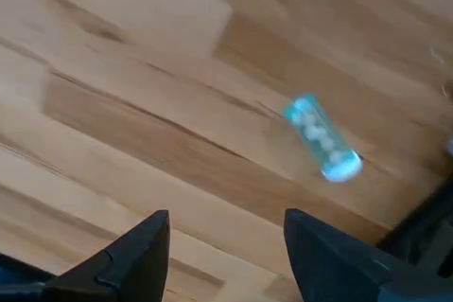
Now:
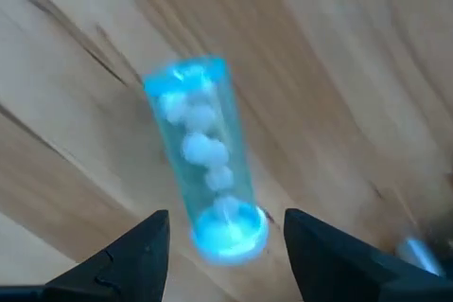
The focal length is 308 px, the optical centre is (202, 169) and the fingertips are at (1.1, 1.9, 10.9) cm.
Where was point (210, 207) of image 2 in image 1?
[327, 159]
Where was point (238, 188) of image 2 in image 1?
[339, 147]
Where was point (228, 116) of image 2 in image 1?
[324, 114]
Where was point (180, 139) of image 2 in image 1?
[303, 131]
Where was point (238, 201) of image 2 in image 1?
[341, 152]
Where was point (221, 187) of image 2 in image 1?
[330, 149]
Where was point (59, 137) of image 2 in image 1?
[248, 152]
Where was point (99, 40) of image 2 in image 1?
[258, 105]
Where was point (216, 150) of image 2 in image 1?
[324, 130]
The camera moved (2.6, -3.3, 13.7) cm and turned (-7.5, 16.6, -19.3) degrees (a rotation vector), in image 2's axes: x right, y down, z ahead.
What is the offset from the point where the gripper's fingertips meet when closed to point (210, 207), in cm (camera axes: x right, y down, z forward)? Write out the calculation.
Match in image 1: (327, 159)
Lens distortion: small
Without the rotation = (327, 159) rotated by (7.5, -16.6, 19.3) degrees = (236, 146)
Disparity in y = 146 - 207 = -61 px
Pixels from centre = 146 - 169 = -23 px
Depth = (focal length · move down - pixels from centre · move ahead) / disparity = (308 · (-3.3) - (-23) · 13.7) / (-61) = (-1016.4 - (-315.1)) / (-61) = -701.3 / (-61) = 11.5 cm
Right of the camera = (x - centre x) · depth / focal length = (210 - 202) · 11.5 / 308 = 0.3 cm
Down from the camera = (y - centre y) · depth / focal length = (207 - 169) · 11.5 / 308 = 1.4 cm
Offset = (right, down, depth) - fingertips = (0.3, 1.4, 11.5) - (1.1, 1.9, 10.9) = (-0.8, -0.5, 0.6) cm
If I closed now, would that point be between the fingertips? maybe
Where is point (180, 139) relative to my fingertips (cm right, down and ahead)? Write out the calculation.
Match in image 1: (303, 131)
Lens distortion: small
Without the rotation = (303, 131) rotated by (7.5, -16.6, 19.3) degrees = (226, 113)
Disparity in x = 226 - 180 = 46 px
Pixels from centre = 226 - 202 = 24 px
Depth = (focal length · move right - pixels from centre · move ahead) / disparity = (308 · 2.6 - 24 · 13.7) / 46 = (800.8 - 328.8) / 46 = 472 / 46 = 10.3 cm
Right of the camera = (x - centre x) · depth / focal length = (180 - 202) · 10.3 / 308 = -0.7 cm
Down from the camera = (y - centre y) · depth / focal length = (139 - 169) · 10.3 / 308 = -1.0 cm
Offset = (right, down, depth) - fingertips = (-0.7, -1.0, 10.3) - (1.1, 1.9, 10.9) = (-1.8, -2.9, -0.6) cm
If I closed now, would that point be between the fingertips? no
